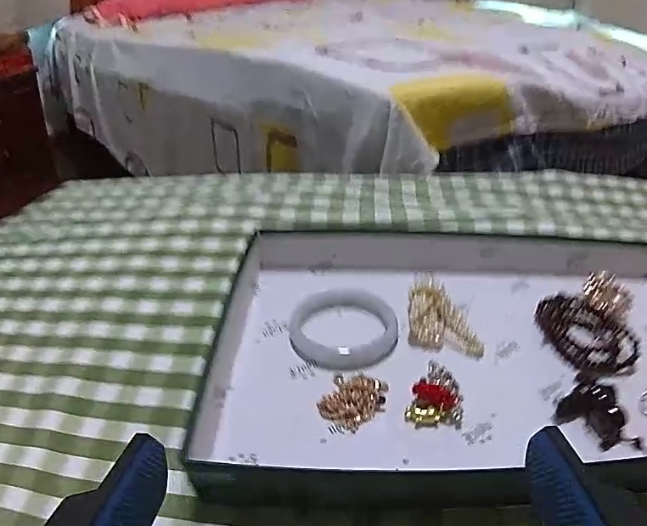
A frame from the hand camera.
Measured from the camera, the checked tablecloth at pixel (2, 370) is 313 mm away.
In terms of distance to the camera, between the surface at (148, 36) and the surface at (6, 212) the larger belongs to the surface at (6, 212).
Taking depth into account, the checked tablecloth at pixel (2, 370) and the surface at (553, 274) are 422 mm apart.
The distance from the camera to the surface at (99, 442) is 265 mm.
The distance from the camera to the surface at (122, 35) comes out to 1448 mm.
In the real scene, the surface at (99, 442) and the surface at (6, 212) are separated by 1833 mm, point to point.
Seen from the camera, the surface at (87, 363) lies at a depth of 320 mm.
